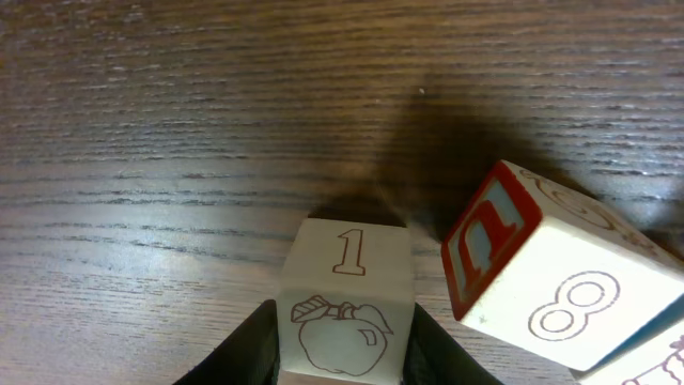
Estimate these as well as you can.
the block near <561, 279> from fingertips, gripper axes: 1.6 inches right; 1.2 inches up; 0.8 inches back.
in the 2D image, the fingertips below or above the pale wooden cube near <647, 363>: Above.
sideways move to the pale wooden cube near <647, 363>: 2.5 inches right.
